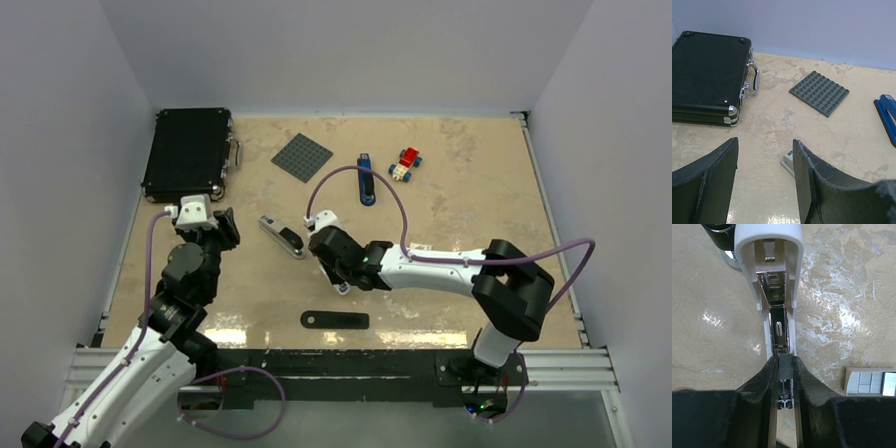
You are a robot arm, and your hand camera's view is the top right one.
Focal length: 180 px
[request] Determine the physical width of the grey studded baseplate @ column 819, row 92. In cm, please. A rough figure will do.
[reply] 13 cm
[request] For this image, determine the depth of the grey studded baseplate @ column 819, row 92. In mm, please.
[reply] 505 mm
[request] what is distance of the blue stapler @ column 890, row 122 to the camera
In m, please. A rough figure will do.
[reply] 0.46 m
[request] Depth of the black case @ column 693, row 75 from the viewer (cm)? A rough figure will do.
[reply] 42 cm
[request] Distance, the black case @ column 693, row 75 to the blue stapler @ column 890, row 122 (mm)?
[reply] 494 mm
